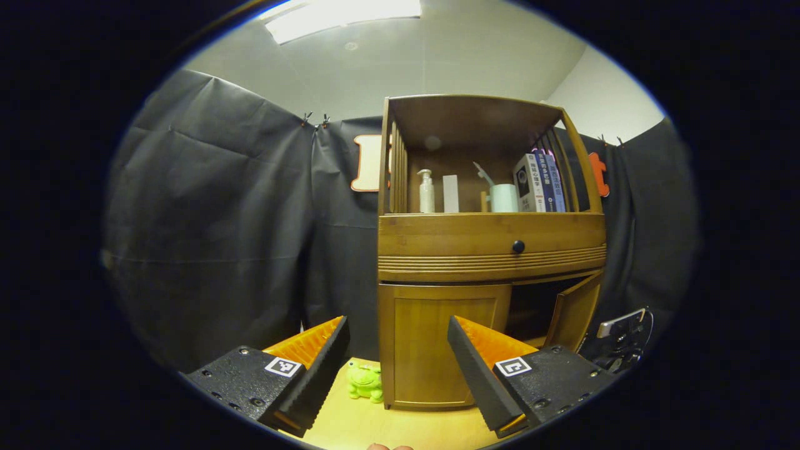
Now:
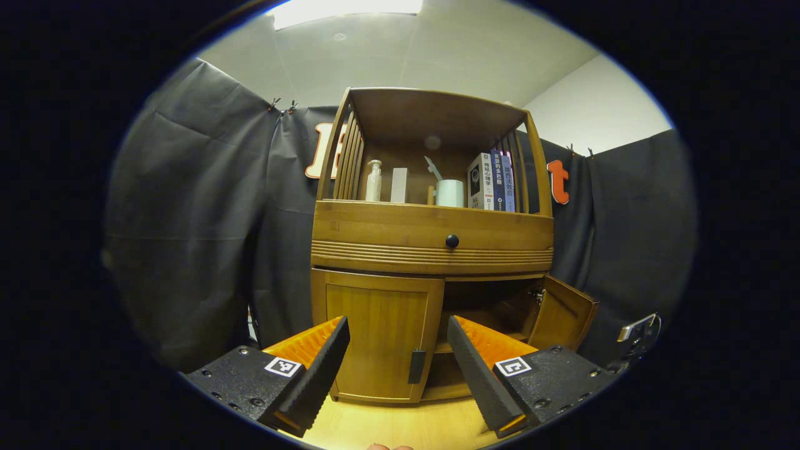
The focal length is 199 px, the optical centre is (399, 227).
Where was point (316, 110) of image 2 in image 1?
[351, 123]
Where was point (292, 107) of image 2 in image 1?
[326, 121]
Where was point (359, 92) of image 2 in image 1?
[398, 101]
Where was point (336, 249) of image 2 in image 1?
[405, 263]
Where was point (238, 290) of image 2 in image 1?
[292, 307]
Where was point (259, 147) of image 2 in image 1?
[300, 163]
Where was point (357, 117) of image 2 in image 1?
[399, 127]
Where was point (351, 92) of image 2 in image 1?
[391, 102]
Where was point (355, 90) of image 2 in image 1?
[393, 100]
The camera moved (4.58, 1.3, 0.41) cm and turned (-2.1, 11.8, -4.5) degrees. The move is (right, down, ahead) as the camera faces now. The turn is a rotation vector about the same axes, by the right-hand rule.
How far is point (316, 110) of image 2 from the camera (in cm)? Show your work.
Same point in image 1: (351, 123)
Lens distortion: too large to triangulate
Depth ≈ 73.1 cm
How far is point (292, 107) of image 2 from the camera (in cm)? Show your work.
Same point in image 1: (326, 121)
Lens distortion: too large to triangulate
Depth ≈ 70.7 cm
